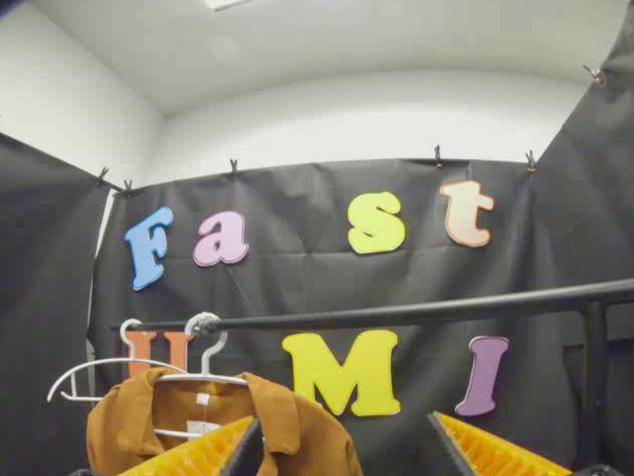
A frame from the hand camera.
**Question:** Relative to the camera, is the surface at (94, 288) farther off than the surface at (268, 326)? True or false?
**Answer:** True.

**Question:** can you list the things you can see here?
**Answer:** there's a brown garment, white hangers, a black rail, colourful letters, black sheeting held up with clips, and the gripper's orange fingers.

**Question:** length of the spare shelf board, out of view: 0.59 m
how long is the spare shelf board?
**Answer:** the spare shelf board is 0.59 m long.

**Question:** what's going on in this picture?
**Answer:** a gripper with orange fingers is facing a brown garment on a clothes rail, with big colourful letters stuck on a black backdrop behind it.

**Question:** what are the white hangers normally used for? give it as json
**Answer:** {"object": "white hangers", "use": "hanging up clothes"}

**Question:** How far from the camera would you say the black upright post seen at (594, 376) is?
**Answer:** About 0.135m from the camera.

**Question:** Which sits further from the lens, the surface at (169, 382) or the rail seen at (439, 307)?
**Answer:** The surface at (169, 382) is further away.

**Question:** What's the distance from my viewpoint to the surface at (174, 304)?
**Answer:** About 1.058m.

